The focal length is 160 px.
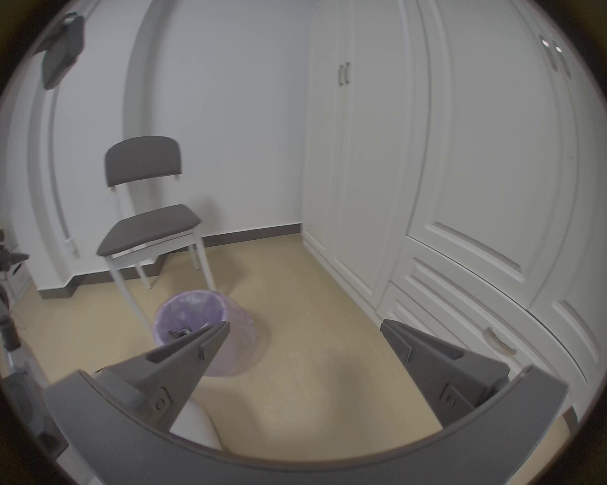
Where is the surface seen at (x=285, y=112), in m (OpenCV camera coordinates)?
(-0.127, -0.938, 0.987)

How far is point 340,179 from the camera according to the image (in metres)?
0.72

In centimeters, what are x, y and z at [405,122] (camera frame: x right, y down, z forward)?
(30.6, -35.9, 37.0)

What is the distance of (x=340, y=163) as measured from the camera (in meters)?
0.69

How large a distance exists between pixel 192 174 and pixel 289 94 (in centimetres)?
88.9

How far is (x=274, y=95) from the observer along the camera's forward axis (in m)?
0.90

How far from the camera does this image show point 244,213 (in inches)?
47.95

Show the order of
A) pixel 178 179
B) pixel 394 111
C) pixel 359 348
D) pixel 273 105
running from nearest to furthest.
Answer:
pixel 394 111 < pixel 359 348 < pixel 178 179 < pixel 273 105

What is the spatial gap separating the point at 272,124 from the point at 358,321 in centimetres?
132.2

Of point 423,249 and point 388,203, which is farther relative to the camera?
point 388,203

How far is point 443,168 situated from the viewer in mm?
315

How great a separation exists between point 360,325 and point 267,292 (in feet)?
1.59

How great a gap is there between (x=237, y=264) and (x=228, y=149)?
77.7cm

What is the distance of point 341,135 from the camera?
641 millimetres

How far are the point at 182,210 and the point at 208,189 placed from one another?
48.8 cm

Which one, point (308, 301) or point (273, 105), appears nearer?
point (308, 301)

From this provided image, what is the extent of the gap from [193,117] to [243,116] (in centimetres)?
33.4

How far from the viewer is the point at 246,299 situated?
30.29 inches

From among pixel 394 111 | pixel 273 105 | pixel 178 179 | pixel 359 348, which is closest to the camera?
pixel 394 111

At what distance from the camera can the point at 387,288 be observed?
566 mm

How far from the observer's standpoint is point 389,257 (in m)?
0.55

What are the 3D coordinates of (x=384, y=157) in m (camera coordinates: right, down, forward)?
(0.275, -0.289, 0.480)
